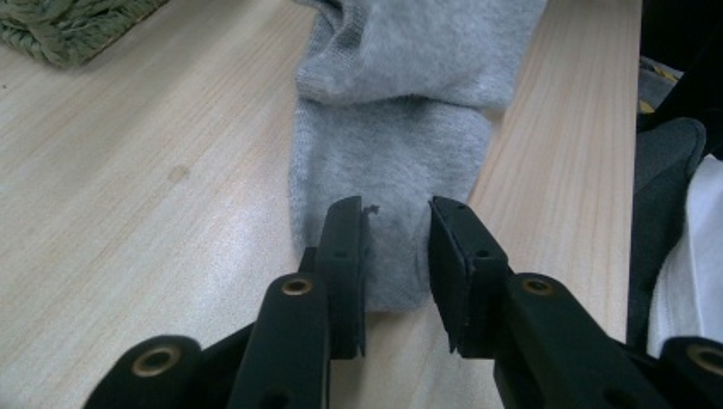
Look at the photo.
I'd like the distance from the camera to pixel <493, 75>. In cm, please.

The camera is 14 centimetres from pixel <493, 75>.

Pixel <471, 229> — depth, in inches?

Approximately 3 inches.

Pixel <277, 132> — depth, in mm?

126 millimetres from the camera.

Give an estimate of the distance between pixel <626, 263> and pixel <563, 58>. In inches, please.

Around 4 inches, point to point.

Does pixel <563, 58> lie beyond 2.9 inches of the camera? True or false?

true

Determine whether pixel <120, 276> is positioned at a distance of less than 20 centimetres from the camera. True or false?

true

